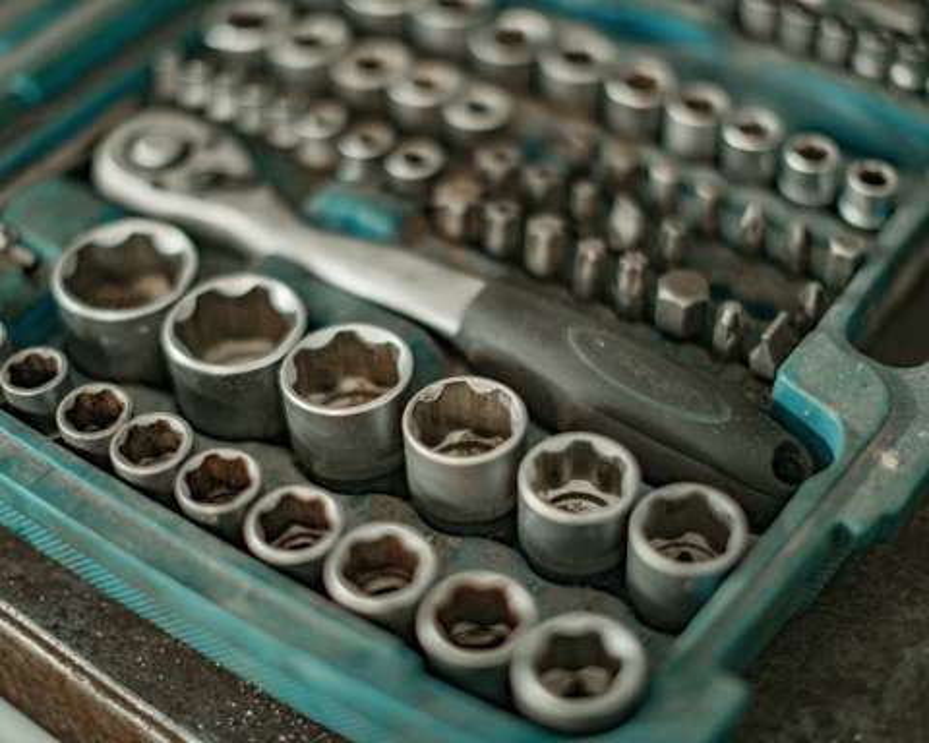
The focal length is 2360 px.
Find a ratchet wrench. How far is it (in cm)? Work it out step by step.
Location: (471, 320)
Edges: (105, 140), (802, 476)
Size in pixels = sqrt((802 - 105)**2 + (476 - 140)**2) = 774 px
Actual size ~ 14.7 cm
Distance from the camera = focal length * actual size / size in pixels = 2360 * 14.7 / 774 = 44.8 cm
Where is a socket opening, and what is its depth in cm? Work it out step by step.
Location: (463, 420)
Edges: (413, 422), (513, 415)
Size in pixels = sqrt((513 - 413)**2 + (422 - 415)**2) = 100 px
Actual size ~ 1.9 cm
Distance from the camera = focal length * actual size / size in pixels = 2360 * 1.9 / 100 = 44.8 cm
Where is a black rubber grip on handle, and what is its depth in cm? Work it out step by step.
Location: (631, 399)
Edges: (469, 314), (798, 480)
Size in pixels = sqrt((798 - 469)**2 + (480 - 314)**2) = 369 px
Actual size ~ 6.8 cm
Distance from the camera = focal length * actual size / size in pixels = 2360 * 6.8 / 369 = 43.5 cm
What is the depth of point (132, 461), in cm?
43.6
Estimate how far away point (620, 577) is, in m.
0.424
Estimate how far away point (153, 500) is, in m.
0.428
